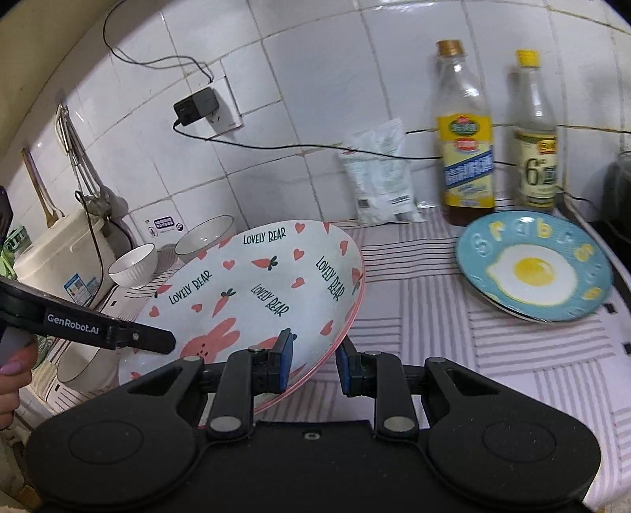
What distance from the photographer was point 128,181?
54.0cm

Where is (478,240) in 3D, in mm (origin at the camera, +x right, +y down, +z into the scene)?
(204, -39, 318)

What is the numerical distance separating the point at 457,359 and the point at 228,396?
0.736ft

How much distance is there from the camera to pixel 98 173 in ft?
1.758

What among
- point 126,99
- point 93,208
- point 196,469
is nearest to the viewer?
point 196,469

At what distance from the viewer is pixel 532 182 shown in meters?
0.296

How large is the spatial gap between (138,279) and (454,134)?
0.579 m

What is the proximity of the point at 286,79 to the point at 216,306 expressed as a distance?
345 millimetres

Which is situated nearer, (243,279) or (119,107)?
(243,279)

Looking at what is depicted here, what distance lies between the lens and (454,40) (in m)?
0.239

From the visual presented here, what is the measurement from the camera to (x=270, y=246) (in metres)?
0.246

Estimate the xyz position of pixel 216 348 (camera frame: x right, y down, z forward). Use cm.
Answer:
(-6.4, 5.1, 18.5)

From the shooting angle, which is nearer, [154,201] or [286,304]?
[286,304]

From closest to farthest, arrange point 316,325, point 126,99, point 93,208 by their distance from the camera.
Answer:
point 316,325
point 126,99
point 93,208

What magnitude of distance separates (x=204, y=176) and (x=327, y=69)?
0.293m

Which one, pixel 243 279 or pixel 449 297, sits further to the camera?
pixel 449 297

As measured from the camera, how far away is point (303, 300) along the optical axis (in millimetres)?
194

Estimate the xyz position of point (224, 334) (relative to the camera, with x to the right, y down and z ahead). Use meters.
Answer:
(-0.060, 0.043, 0.196)

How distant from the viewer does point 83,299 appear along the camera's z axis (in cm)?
49.5

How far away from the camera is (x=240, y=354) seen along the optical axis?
0.307 feet

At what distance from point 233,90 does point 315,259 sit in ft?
1.154

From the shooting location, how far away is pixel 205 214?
1.828ft

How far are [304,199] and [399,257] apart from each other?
0.678 feet
